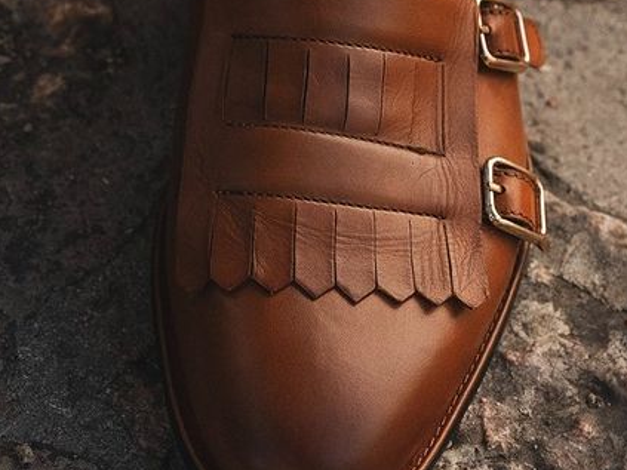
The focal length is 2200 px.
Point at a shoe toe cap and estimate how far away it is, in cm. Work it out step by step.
Position in the image: (314, 398)
Endpoints: (175, 401), (463, 393)
Apparent span = sqrt((463 - 175)^2 + (401 - 393)^2) = 288 px
Physical span ≈ 8.0 cm
Depth = focal length * physical span / apparent span = 2200 * 8.0 / 288 = 61.1 cm
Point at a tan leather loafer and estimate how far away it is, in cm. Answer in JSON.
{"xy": [343, 197], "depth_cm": 62.8}
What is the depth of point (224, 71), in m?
0.649
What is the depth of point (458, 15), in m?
0.658
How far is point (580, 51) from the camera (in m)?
0.749
